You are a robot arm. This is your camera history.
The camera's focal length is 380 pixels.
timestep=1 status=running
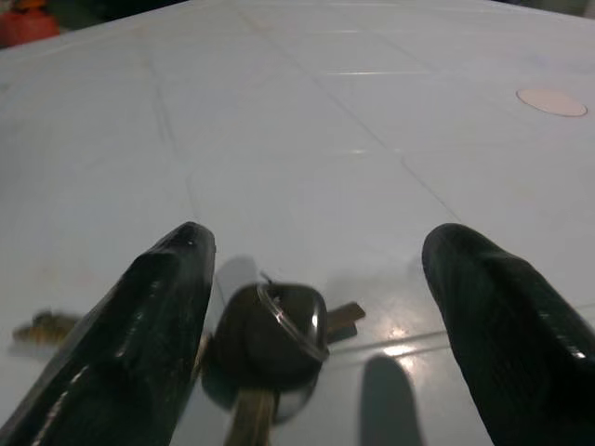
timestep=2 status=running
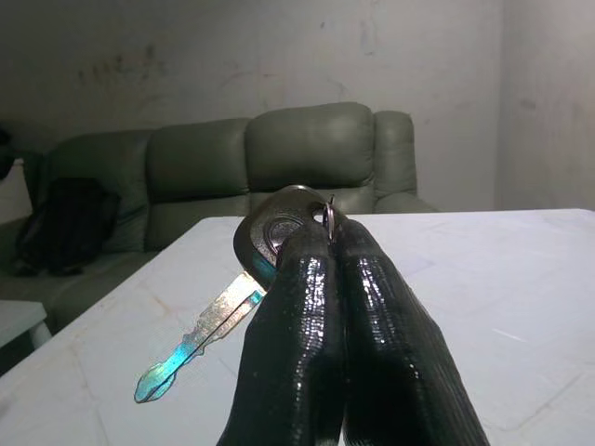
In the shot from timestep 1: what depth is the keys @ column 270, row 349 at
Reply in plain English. The camera sees the keys @ column 270, row 349 at a depth of 10.0 centimetres.
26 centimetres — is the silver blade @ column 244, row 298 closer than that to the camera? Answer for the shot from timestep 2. Yes
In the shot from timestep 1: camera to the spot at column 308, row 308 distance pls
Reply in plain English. The depth of the spot at column 308, row 308 is 11.3 centimetres.
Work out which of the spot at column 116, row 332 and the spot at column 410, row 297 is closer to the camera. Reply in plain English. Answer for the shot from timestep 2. Between the spot at column 116, row 332 and the spot at column 410, row 297, the one that comes first in depth is the spot at column 410, row 297.
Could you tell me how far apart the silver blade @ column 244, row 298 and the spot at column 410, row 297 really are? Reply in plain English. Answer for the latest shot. A string stretched from the silver blade @ column 244, row 298 to the spot at column 410, row 297 would measure 5.9 centimetres.
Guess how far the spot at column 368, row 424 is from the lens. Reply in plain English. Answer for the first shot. The distance from the camera to the spot at column 368, row 424 is 10.2 centimetres.
